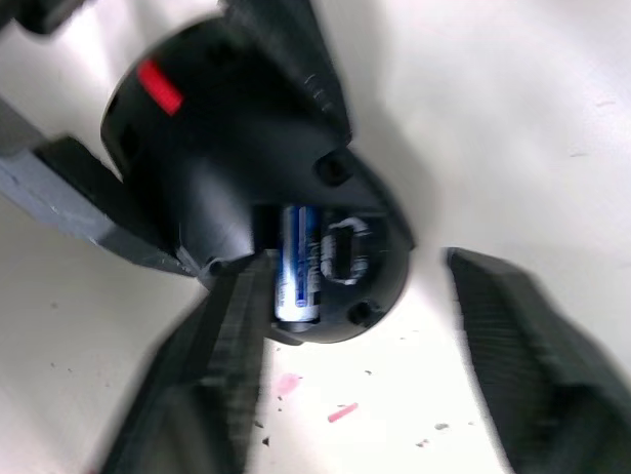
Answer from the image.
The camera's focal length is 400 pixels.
The battery located at (295, 264) and point (287, 74): distance? -> ~2.0 inches.
Checking: how far is the battery located at (295, 264) from my camera right now? -> ~4.4 inches.
Report the depth value at point (287, 74). -> ~4.2 inches.
How far into the scene is point (401, 398), counting from the camera? -> ~5.3 inches.
Looking at this photo, what's the depth of point (260, 228)? -> ~4.4 inches.
So which is further, point (239, 312) or point (462, 299)? -> Point (462, 299).
For this image, is point (476, 156) less than 12 inches away from the camera? True or false? -> True.
Is distance camera to point (304, 368) smaller than 10 inches? True or false? -> True.
